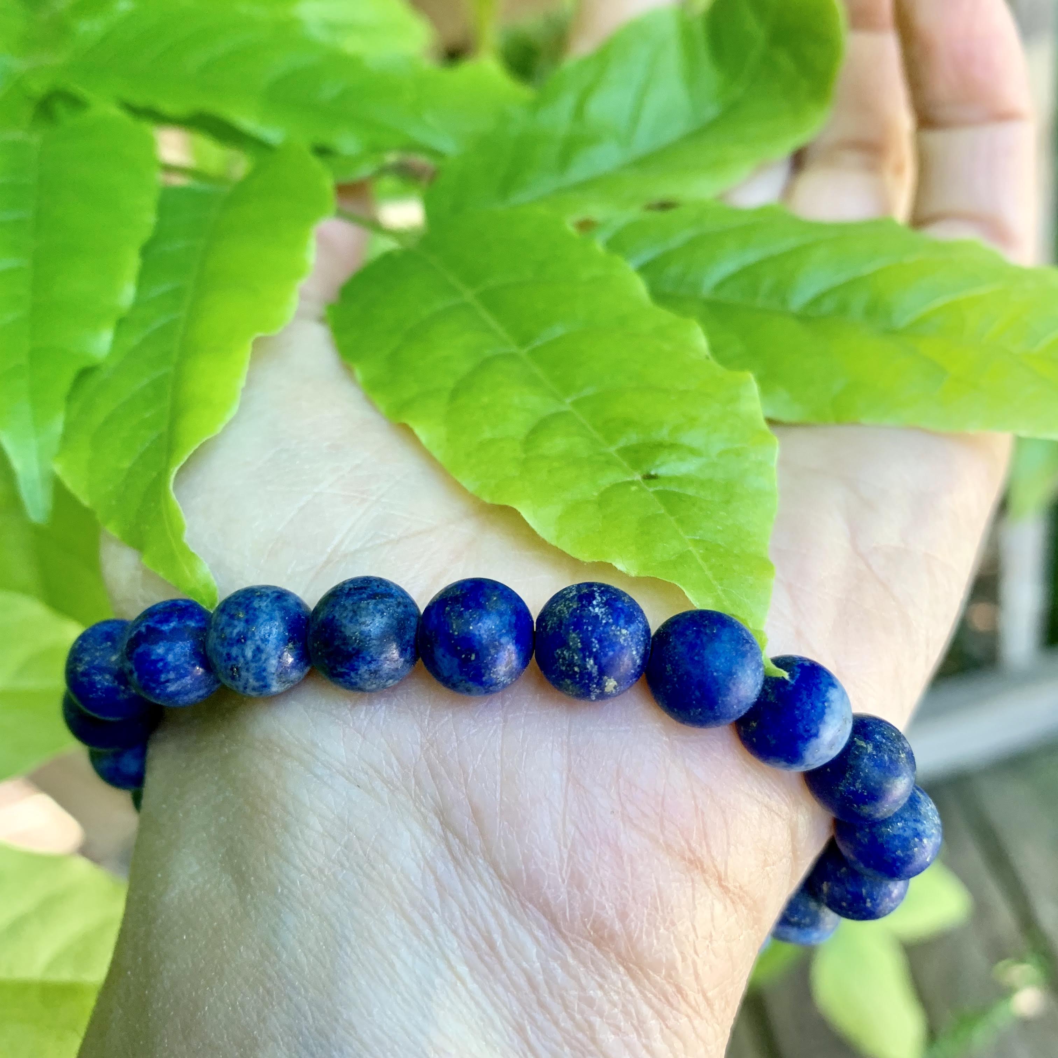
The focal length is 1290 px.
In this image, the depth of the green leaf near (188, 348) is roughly 11.0 centimeters.
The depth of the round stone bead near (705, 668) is 10.2 centimeters.
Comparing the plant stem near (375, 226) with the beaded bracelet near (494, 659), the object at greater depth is the plant stem.
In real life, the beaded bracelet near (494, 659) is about 7.1 centimeters long.
